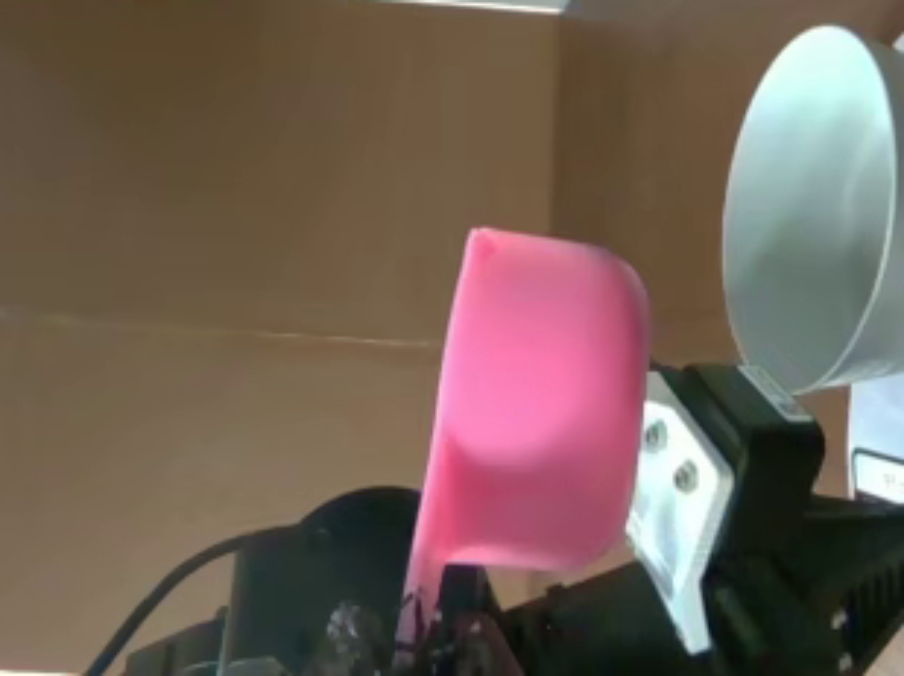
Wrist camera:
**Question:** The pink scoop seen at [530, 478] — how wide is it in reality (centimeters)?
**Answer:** That'd be about 2.4 cm.

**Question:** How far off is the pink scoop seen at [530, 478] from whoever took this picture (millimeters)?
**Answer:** Somewhere near 107 mm.

